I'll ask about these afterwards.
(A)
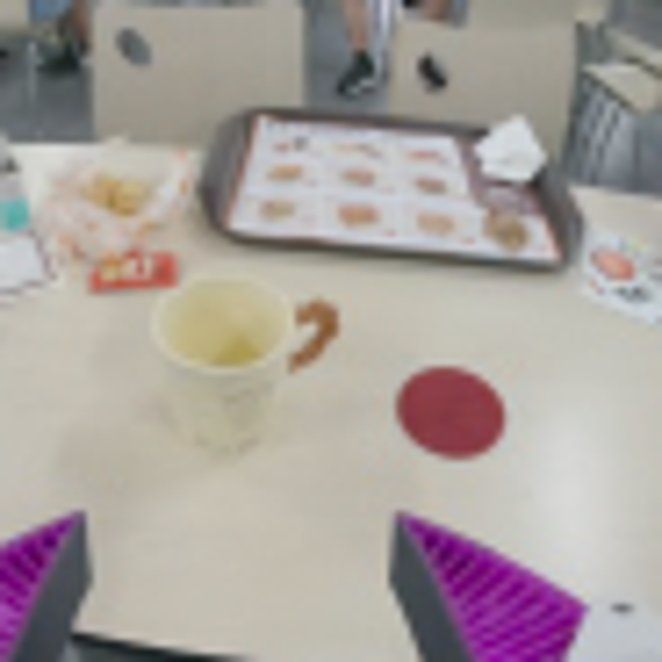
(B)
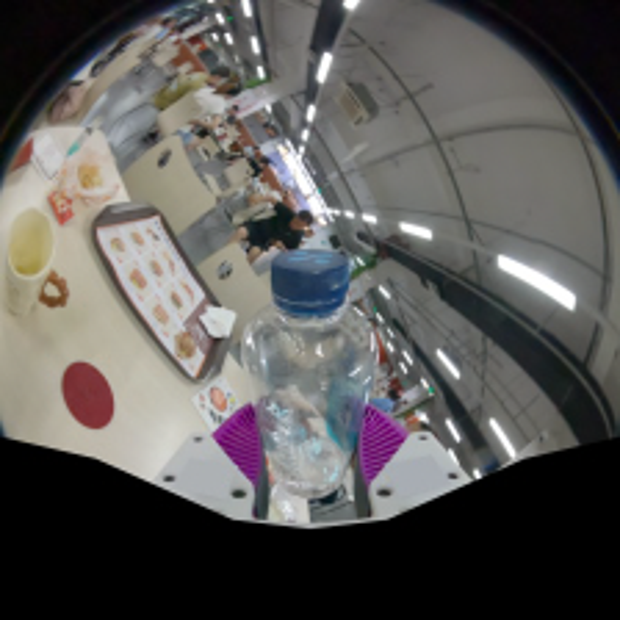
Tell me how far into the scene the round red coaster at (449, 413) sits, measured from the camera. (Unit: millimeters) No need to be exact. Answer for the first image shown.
Roughly 502 mm.

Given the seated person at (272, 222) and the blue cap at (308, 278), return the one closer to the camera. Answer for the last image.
The blue cap.

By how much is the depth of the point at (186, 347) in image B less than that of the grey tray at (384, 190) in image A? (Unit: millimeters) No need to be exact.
262 mm.

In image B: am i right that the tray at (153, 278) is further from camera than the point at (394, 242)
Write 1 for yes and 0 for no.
0

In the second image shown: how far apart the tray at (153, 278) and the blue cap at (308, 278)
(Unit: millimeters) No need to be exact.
Roughly 490 mm.

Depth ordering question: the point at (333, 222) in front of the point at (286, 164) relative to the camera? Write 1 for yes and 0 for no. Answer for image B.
0

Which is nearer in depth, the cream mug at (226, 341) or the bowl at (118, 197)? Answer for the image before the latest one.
The cream mug.

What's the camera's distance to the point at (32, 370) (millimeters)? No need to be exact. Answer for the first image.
Roughly 488 mm.

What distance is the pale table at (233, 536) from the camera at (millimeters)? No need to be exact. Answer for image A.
Roughly 408 mm.

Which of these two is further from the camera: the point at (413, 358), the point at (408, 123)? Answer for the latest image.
The point at (413, 358).

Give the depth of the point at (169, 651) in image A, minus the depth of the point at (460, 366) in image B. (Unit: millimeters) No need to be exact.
-4803 mm.

